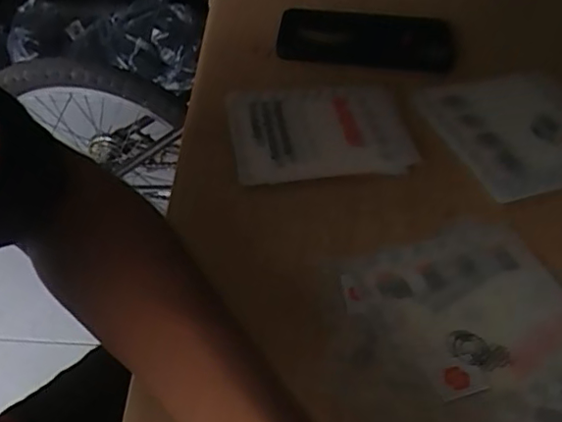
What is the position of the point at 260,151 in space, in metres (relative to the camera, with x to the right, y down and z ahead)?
(-0.014, -0.041, 0.393)

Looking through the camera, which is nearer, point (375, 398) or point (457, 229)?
point (375, 398)

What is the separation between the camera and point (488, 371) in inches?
11.64

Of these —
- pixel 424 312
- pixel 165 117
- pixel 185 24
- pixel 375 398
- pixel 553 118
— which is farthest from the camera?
pixel 185 24

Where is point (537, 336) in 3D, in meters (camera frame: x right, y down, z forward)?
(0.141, 0.068, 0.311)

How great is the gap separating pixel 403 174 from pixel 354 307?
0.113 m

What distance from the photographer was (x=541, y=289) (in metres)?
0.332

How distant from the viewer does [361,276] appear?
33.6 cm

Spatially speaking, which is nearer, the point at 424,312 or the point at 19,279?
the point at 424,312

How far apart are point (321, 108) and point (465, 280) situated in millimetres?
156

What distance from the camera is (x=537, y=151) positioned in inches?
15.65

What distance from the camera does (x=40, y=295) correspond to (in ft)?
3.679

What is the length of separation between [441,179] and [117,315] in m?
0.232

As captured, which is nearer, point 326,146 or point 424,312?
point 424,312

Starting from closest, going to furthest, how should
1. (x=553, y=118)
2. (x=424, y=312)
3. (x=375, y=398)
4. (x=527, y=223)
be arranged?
1. (x=375, y=398)
2. (x=424, y=312)
3. (x=527, y=223)
4. (x=553, y=118)

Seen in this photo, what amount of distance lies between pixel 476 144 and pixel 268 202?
0.525ft

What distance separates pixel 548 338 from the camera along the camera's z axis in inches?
12.23

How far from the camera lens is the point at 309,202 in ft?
1.251

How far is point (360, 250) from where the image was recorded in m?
0.353

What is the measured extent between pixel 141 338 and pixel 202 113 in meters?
0.205

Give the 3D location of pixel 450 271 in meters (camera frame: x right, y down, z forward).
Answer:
(0.102, 0.036, 0.341)

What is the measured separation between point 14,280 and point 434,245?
0.989 m

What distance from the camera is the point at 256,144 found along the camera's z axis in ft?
1.311
